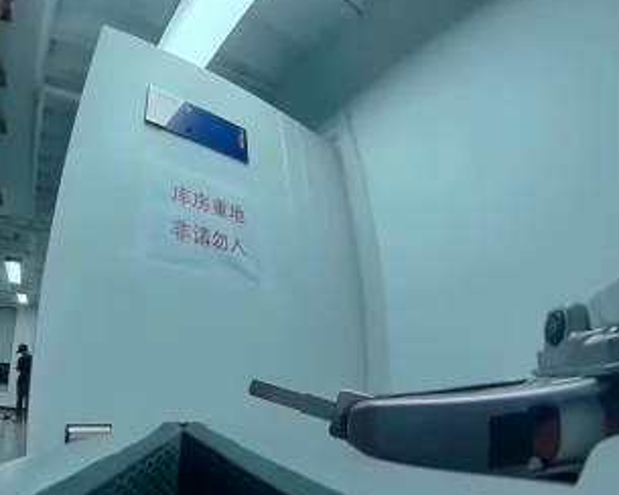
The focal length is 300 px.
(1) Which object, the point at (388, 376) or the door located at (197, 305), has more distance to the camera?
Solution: The point at (388, 376).
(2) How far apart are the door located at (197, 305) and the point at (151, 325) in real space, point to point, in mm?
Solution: 103 mm.
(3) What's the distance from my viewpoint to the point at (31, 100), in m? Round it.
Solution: 0.91 m.
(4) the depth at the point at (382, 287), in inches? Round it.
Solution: 38 in.
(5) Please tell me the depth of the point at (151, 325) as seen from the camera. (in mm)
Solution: 443 mm.
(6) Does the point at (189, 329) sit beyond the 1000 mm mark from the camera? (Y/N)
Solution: N.
